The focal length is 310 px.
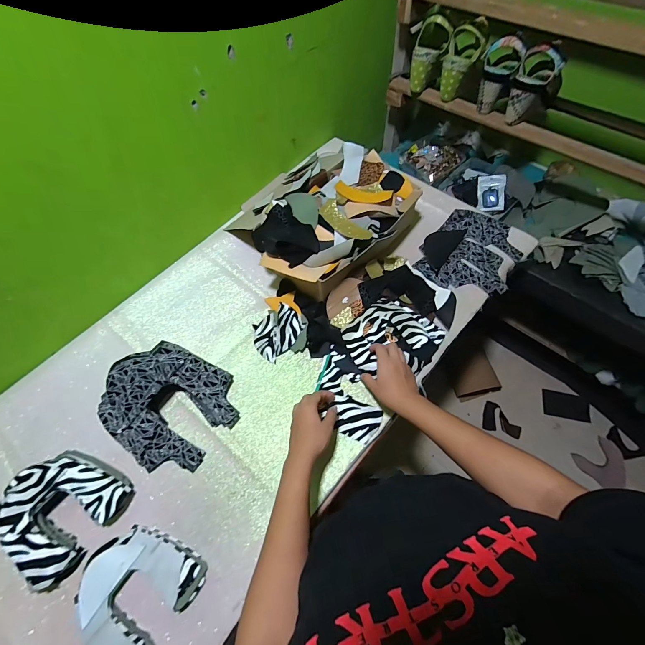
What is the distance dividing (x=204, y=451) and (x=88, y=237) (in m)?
0.467

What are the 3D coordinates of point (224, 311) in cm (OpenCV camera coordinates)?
(-21.5, -2.5, 69.1)

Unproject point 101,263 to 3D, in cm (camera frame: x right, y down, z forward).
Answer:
(-45.5, -12.1, 64.9)

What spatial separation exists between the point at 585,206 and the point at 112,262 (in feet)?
3.834

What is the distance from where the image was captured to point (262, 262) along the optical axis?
0.603 m

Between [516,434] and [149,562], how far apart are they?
1275 millimetres

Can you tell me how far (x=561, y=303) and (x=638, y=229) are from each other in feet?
0.973

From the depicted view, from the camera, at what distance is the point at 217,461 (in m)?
0.553

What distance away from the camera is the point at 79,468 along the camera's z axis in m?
0.503

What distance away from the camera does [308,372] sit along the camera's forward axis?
620 mm

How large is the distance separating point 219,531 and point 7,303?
534mm

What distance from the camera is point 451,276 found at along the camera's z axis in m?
0.693

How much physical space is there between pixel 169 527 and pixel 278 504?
241 millimetres

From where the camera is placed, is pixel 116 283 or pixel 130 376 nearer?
pixel 130 376

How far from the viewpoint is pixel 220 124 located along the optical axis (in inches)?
24.95

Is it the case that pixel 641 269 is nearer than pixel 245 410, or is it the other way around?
pixel 245 410

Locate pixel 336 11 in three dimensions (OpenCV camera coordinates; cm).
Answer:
(2.9, -65.4, 66.1)

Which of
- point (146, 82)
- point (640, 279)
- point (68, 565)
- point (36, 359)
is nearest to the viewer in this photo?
point (68, 565)

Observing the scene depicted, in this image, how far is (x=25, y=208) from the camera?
51.3 cm

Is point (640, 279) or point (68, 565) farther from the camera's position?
point (640, 279)

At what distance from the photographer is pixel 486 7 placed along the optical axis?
0.627m

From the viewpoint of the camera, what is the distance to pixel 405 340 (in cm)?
59.7

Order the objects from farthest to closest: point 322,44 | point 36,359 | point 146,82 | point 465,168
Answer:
point 465,168
point 322,44
point 36,359
point 146,82
